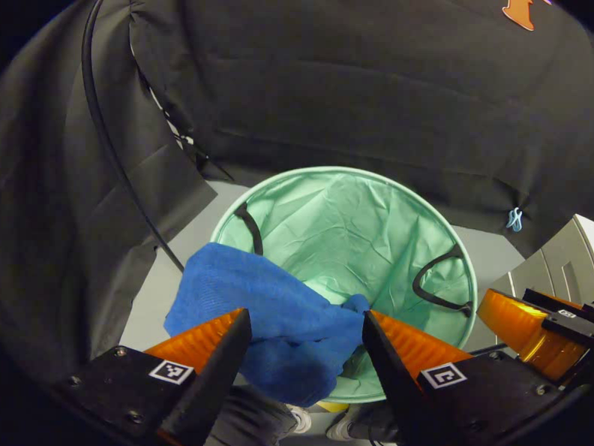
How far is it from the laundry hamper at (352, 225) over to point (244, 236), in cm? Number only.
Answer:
20.9
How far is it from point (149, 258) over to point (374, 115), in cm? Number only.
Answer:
91.1
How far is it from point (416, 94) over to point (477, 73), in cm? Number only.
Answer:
22.1
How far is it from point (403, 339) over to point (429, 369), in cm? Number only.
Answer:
3.8
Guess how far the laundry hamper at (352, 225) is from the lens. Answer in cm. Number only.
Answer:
43.7
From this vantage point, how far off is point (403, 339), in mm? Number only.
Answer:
104
